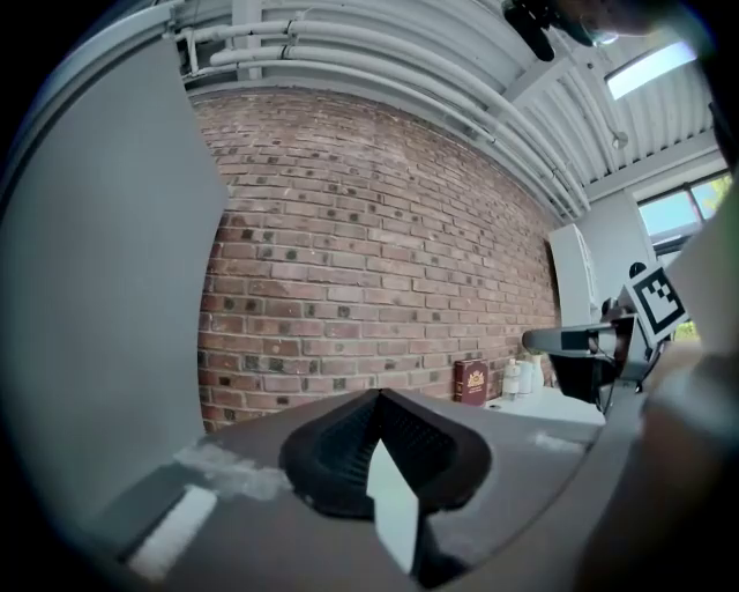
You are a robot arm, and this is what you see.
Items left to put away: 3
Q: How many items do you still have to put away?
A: I still have 3 items to put away.
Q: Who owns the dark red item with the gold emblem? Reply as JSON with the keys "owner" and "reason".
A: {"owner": null, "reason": "I can't tell who owns it from a photo."}
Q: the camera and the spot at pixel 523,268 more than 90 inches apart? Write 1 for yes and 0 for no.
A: 0
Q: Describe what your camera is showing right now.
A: A wide, fisheye view shows my dark gripper in front of a brick wall, with a dark red book and some pale bottles or containers on a white surface and a black-and-white square marker at the right.
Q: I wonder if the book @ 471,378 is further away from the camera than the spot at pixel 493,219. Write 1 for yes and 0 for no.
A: 0
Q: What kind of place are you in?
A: I'm in an indoor room with a brick wall and white pipes running along the ceiling.
